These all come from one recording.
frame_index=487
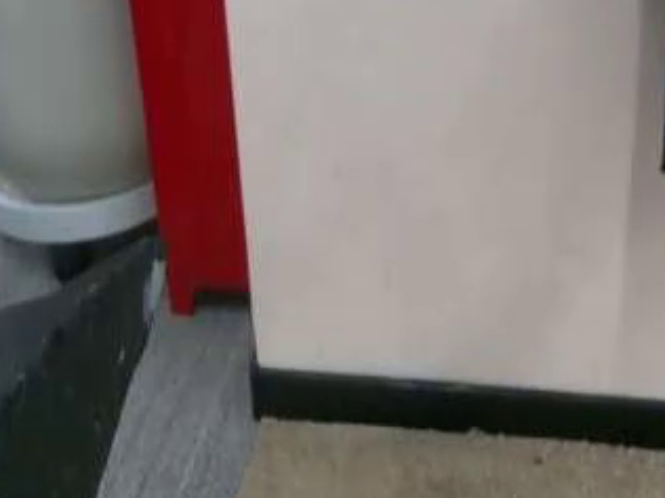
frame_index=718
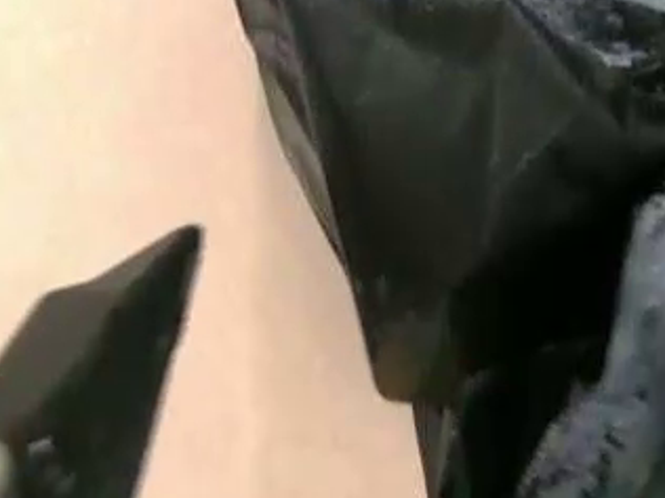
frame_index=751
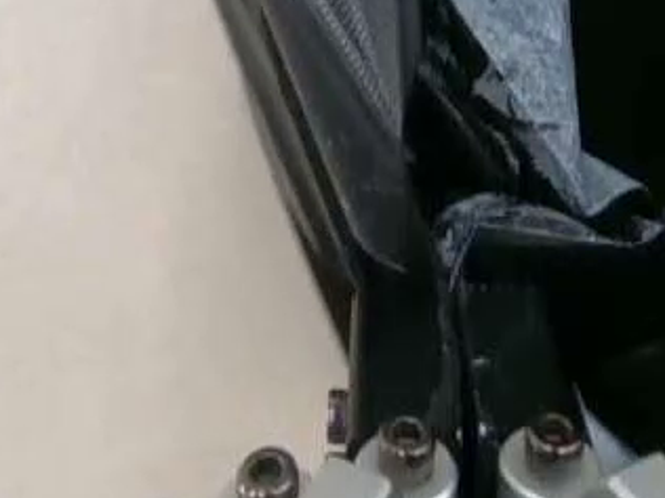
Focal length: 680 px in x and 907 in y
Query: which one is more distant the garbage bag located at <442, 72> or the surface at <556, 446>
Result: The garbage bag located at <442, 72>.
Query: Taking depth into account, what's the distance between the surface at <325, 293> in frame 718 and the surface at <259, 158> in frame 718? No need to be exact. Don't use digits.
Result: Forty-eight millimetres.
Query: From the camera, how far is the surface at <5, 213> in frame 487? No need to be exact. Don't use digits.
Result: One thousand thirty-six millimetres.
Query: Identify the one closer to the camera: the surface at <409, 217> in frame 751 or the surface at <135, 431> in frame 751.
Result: The surface at <409, 217> in frame 751.
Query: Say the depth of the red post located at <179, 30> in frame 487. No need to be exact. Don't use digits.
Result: Eight hundred thirty millimetres.
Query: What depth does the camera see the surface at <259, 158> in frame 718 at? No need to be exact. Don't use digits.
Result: Two hundred thirty-six millimetres.
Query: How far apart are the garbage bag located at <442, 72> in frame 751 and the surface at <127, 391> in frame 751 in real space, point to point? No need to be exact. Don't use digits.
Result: One hundred eighty-eight millimetres.
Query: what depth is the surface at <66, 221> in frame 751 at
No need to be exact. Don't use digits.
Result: Two hundred thirty-nine millimetres.
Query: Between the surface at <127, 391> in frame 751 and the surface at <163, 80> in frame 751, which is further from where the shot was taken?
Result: The surface at <127, 391> in frame 751.
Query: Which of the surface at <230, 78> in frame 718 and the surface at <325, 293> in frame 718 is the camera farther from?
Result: The surface at <325, 293> in frame 718.
